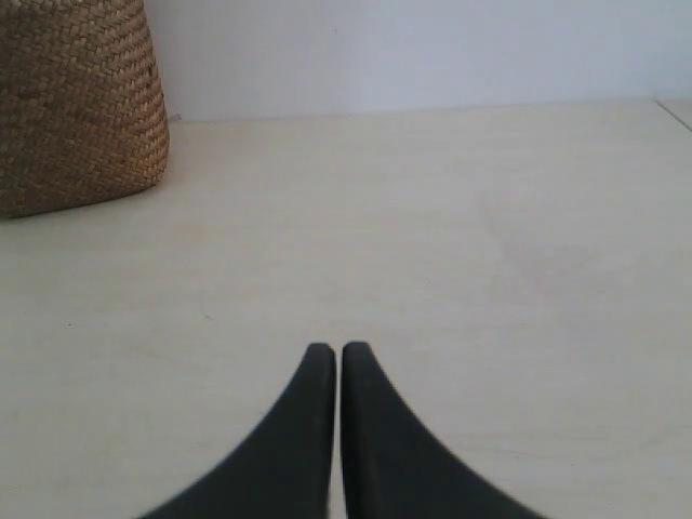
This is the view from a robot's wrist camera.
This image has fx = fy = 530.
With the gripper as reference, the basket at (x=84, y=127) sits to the left.
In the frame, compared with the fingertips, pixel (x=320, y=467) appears lower.
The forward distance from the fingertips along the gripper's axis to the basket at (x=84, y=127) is 364 mm.
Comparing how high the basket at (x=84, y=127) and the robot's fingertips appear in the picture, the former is higher.
